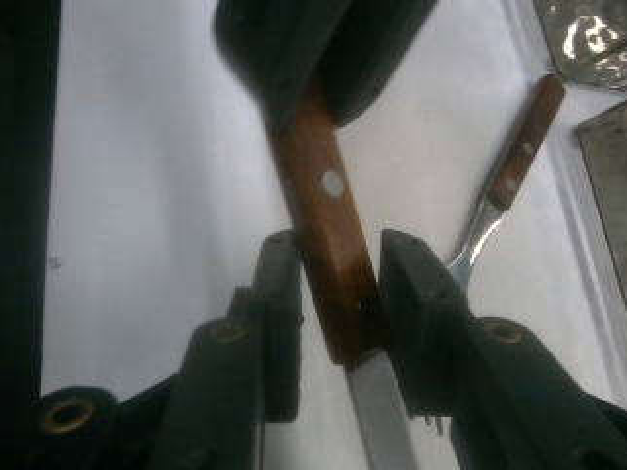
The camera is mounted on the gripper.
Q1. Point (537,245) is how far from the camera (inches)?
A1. Point (537,245) sits about 8.0 inches away.

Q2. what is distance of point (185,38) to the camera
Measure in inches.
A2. The camera is 5.9 inches from point (185,38).

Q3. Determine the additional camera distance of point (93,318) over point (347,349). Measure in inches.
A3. About 1.5 inches further away.

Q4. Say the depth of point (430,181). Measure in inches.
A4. 7.2 inches or so.

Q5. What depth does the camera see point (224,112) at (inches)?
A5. 5.9 inches, roughly.

